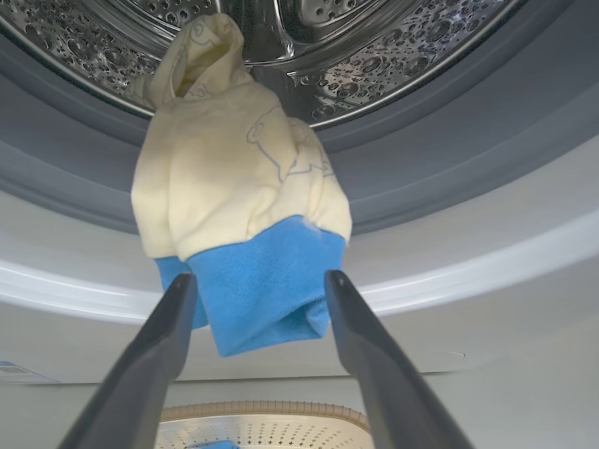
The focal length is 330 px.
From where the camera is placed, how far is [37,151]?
126mm

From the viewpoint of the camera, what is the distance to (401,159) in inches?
7.03

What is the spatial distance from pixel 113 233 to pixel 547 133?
0.635 feet

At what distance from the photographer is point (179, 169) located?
0.12 metres

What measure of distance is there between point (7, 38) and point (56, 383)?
40.2 centimetres

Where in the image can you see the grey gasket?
(28, 161)

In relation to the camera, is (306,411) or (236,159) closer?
(236,159)

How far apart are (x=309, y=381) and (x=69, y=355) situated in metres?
0.27

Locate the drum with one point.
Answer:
(362,49)

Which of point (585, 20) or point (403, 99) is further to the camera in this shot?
point (403, 99)

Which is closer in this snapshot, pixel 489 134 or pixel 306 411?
pixel 489 134

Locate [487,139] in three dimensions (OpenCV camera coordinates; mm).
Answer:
(82, -37, 155)

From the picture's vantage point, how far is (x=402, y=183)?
0.17 m

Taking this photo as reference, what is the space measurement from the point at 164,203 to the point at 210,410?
0.652ft

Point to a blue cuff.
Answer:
(262, 289)

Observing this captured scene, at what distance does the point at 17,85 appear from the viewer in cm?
14.3

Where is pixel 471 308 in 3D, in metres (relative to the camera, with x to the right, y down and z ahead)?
(0.096, 0.048, 0.193)

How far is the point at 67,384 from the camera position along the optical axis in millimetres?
368

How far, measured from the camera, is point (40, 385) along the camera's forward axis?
0.36 meters

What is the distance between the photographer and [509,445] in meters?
0.48
